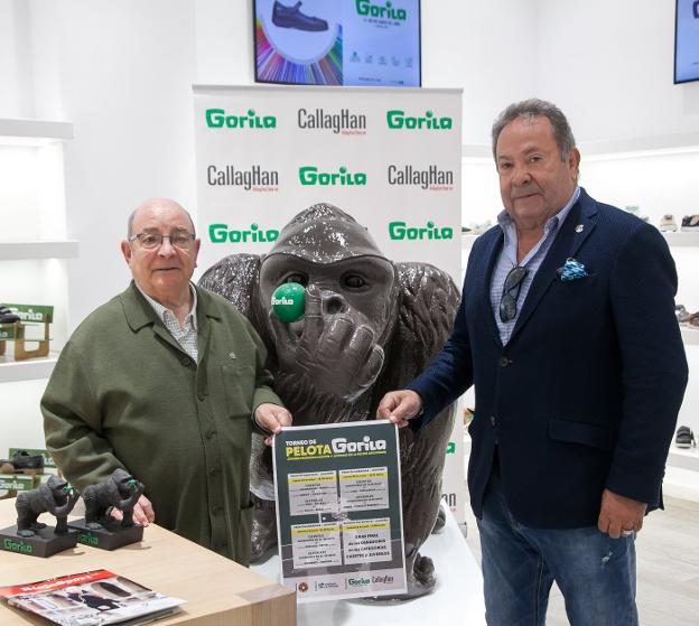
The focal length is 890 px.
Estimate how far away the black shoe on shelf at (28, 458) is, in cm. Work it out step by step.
Edge pixels: (9, 459), (43, 460)
Physical size ≈ 16.0 cm
Apparent size = √((43 − 9)² + (460 − 459)²) = 34 px
Depth = focal length × physical size / apparent size = 890 × 16.0 / 34 = 418.8 cm
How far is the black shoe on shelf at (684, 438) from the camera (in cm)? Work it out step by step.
Edge pixels: (685, 426), (685, 448)
Physical size ≈ 14.4 cm
Apparent size = 448 − 426 = 22 px
Depth = focal length × physical size / apparent size = 890 × 14.4 / 22 = 582.5 cm
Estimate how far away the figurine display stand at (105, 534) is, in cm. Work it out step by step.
Edge pixels: (68, 527), (143, 530)
Physical size ≈ 14.6 cm
Apparent size = √((143 − 68)² + (530 − 527)²) = 75 px
Depth = focal length × physical size / apparent size = 890 × 14.6 / 75 = 173.3 cm
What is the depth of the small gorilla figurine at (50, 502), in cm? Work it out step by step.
Edge pixels: (15, 502), (76, 502)
Physical size ≈ 11.7 cm
Apparent size = 76 − 15 = 61 px
Depth = focal length × physical size / apparent size = 890 × 11.7 / 61 = 170.7 cm
